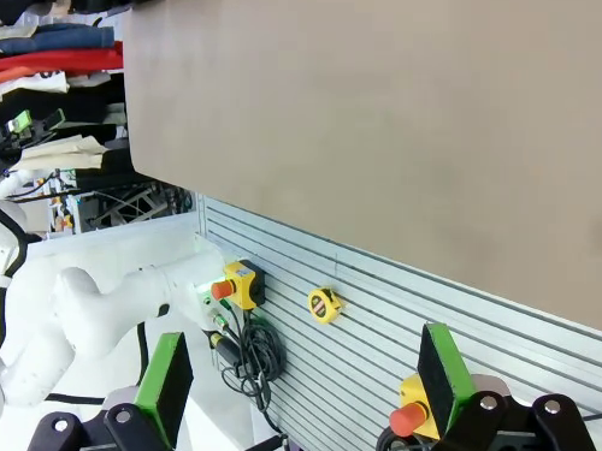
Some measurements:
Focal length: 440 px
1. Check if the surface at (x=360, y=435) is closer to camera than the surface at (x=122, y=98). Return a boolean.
True
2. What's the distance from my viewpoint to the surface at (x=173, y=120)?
Maybe 77.3 centimetres.
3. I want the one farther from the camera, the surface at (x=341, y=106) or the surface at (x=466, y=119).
I think the surface at (x=341, y=106).
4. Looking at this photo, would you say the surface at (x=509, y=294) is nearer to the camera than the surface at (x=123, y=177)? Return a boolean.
True
